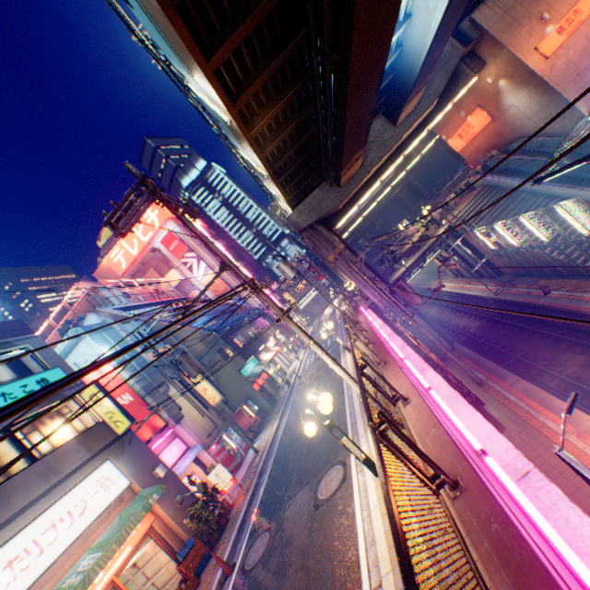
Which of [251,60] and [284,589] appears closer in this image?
[284,589]

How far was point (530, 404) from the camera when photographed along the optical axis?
1273 cm

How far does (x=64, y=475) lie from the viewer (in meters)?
10.0

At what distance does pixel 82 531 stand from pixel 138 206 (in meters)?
10.2

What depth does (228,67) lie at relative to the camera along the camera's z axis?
776 centimetres

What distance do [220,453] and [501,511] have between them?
58.6 ft

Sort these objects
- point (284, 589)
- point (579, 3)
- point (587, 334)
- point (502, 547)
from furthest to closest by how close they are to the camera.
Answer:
point (579, 3)
point (587, 334)
point (284, 589)
point (502, 547)

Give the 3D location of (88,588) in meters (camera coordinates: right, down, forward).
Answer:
(-5.48, 7.77, 7.80)

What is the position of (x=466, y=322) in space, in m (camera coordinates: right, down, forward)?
(14.94, 2.38, 25.77)

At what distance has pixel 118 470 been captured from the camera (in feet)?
37.9

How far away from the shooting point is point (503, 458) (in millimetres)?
4355

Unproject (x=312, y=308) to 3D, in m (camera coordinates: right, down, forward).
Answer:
(4.06, 3.18, 70.25)

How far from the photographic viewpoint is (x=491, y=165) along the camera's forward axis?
2436cm

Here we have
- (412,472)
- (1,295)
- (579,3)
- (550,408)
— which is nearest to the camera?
(412,472)

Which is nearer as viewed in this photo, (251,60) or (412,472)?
(412,472)

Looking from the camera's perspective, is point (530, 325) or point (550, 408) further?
point (530, 325)

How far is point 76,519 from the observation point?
9.45m

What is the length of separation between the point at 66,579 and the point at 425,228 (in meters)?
27.9

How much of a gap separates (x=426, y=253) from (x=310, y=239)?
34.6 ft

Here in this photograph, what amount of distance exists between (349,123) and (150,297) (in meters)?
31.8

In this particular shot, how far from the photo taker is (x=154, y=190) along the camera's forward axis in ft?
23.1

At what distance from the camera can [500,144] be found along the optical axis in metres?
25.4

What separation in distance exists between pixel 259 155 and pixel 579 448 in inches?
607
